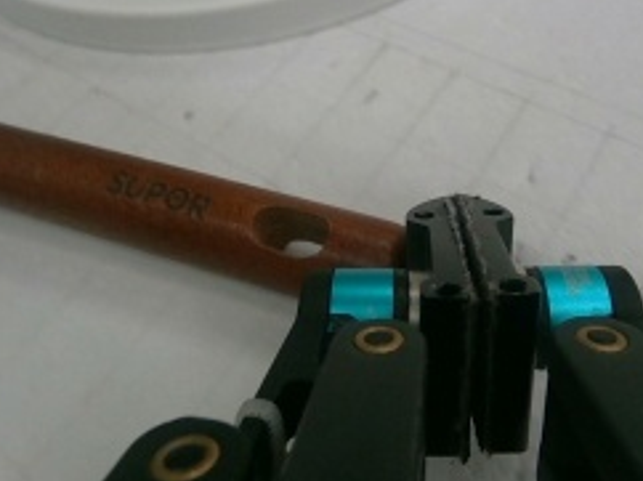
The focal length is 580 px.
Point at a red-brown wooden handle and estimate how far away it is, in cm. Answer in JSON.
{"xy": [96, 192], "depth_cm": 11.3}
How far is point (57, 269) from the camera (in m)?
0.122
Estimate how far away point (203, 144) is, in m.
0.136
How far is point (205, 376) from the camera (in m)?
0.109
